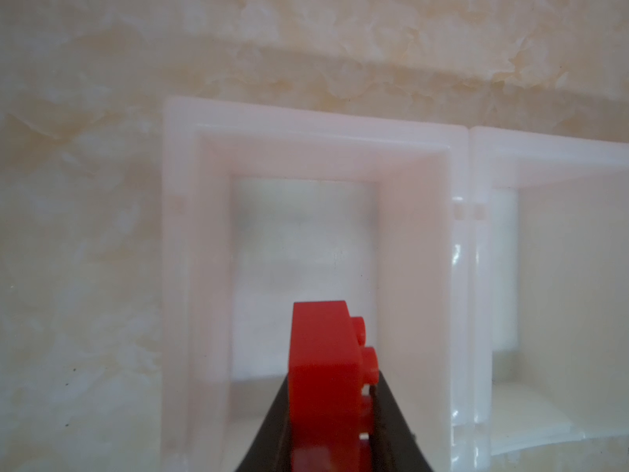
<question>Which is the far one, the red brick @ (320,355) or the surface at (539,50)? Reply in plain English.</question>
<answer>I'd go with the surface at (539,50).</answer>
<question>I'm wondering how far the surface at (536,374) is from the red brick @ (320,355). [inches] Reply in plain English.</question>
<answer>Around 8.5 in, point to point.</answer>
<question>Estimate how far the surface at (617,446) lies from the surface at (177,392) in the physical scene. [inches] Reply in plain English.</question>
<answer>Around 14.6 in.</answer>
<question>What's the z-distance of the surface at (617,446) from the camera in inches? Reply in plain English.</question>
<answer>Somewhere near 8.8 in.</answer>
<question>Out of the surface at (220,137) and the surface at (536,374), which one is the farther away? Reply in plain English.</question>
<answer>The surface at (536,374) is the farther one.</answer>
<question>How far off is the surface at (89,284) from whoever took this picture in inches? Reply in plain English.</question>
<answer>Roughly 6.4 in.</answer>
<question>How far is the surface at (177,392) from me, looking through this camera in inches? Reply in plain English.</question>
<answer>3.8 in.</answer>
